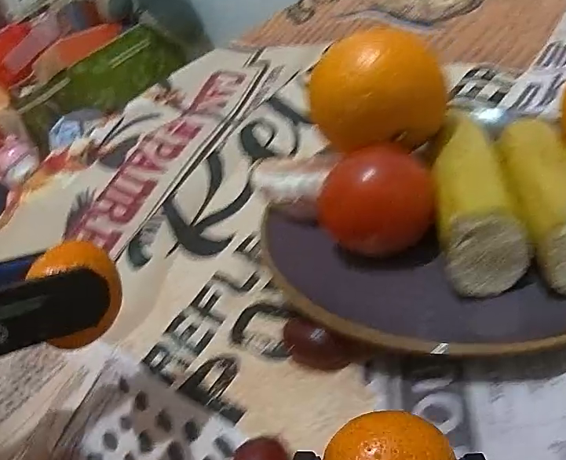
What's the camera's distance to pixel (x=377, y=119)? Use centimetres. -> Depth: 20.3 cm.
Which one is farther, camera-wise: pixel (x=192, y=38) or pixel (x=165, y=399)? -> I'd go with pixel (x=192, y=38).
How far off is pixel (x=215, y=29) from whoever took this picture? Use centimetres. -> That's 153.4 cm.
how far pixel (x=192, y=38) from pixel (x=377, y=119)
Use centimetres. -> Estimated: 150.3 cm.
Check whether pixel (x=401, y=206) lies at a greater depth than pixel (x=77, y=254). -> Yes.
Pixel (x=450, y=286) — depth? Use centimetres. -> That's 18.5 cm.
